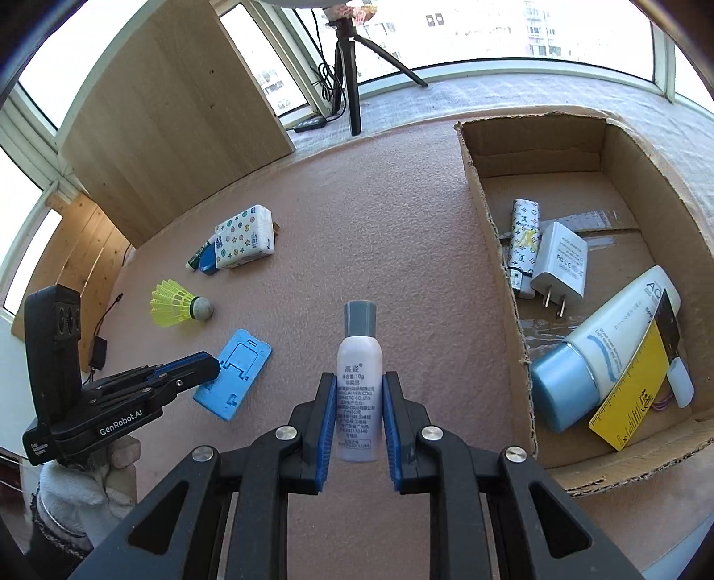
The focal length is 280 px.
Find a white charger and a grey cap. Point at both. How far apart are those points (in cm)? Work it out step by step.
White charger: pixel (561, 263), depth: about 13.7 cm
Grey cap: pixel (360, 312), depth: about 12.7 cm
Offset in the image plane: about 13.0 cm
Depth offset = 13.7 - 12.7 = 1.0 cm
Total distance = sqrt(offset in the image plane^2 + depth offset^2) = sqrt(13.0^2 + 1.0^2) = 13.0 cm
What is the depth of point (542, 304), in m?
0.155
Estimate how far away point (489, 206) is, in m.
0.204
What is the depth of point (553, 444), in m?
0.119
